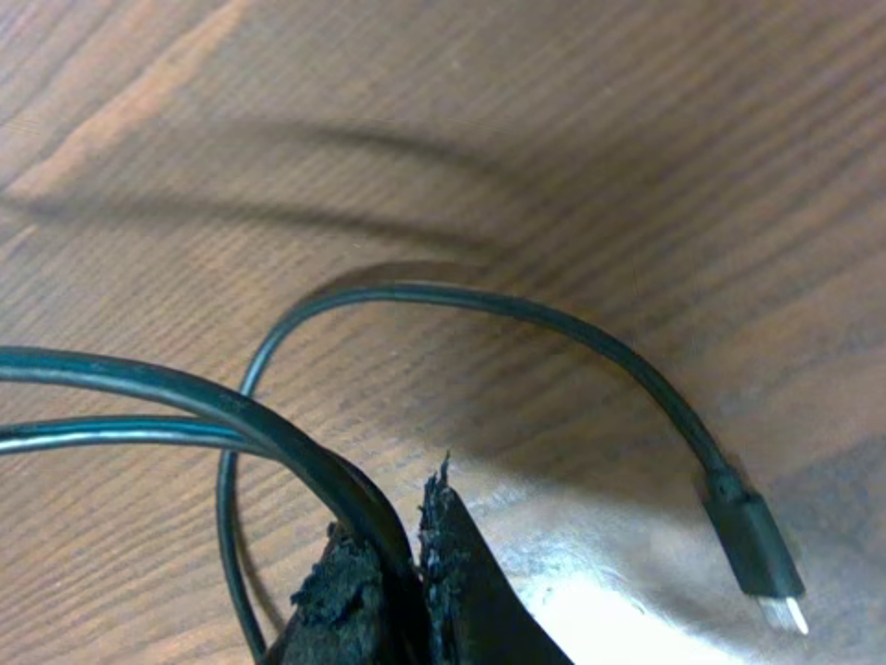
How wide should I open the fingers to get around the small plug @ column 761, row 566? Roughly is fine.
The span of the small plug @ column 761, row 566 from edge to edge is 0.01 m.

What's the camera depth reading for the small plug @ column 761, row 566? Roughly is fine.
The small plug @ column 761, row 566 has a depth from the camera of 0.12 m.

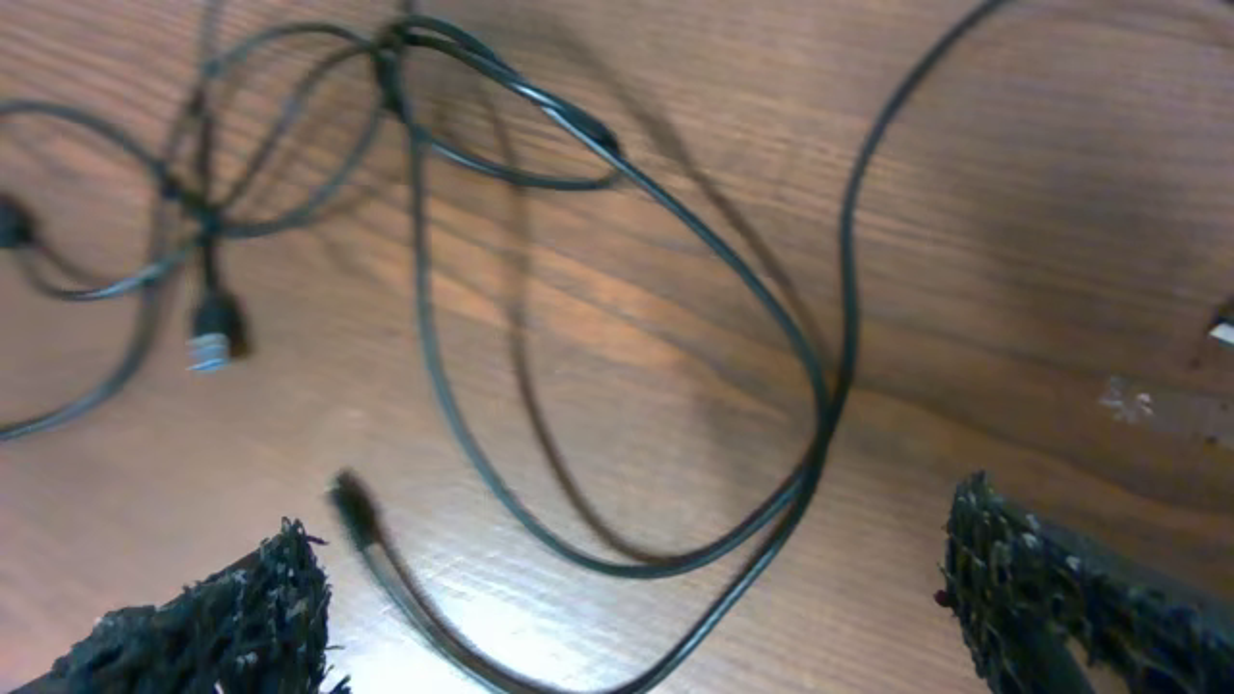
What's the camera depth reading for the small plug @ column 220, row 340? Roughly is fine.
The small plug @ column 220, row 340 has a depth from the camera of 0.26 m.

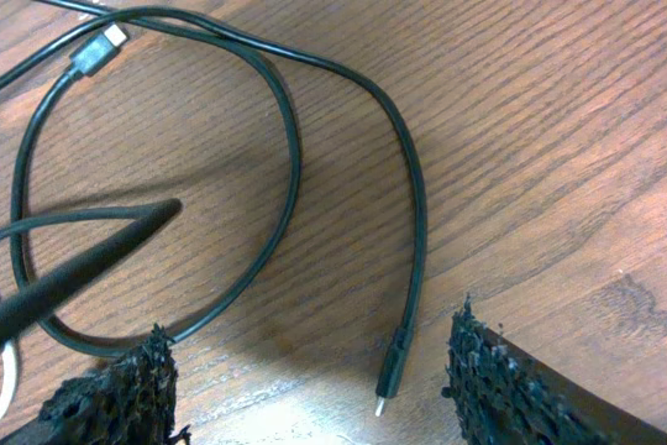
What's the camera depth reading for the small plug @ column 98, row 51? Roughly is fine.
The small plug @ column 98, row 51 has a depth from the camera of 0.19 m.

